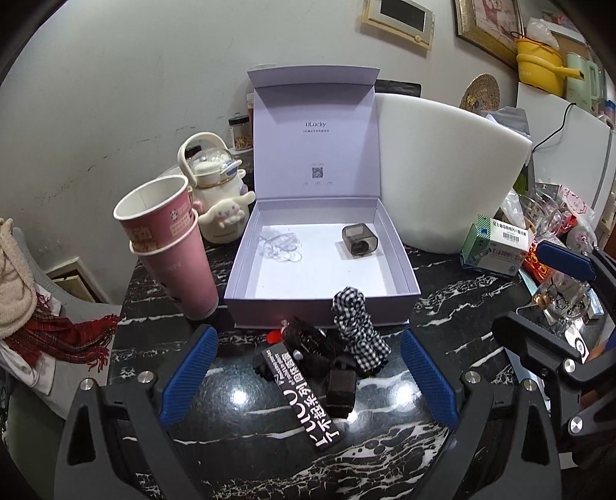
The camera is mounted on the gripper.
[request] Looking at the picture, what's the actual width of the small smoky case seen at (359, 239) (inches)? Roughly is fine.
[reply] 2 inches.
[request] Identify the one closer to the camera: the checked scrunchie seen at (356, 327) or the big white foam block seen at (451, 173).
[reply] The checked scrunchie.
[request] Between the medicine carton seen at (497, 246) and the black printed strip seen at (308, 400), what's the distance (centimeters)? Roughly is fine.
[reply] 35 centimeters.
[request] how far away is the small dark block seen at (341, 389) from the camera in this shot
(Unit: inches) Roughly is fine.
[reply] 7 inches.
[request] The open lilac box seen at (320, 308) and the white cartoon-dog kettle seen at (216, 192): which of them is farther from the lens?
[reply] The white cartoon-dog kettle.
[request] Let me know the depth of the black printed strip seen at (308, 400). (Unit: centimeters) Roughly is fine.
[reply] 19 centimeters.
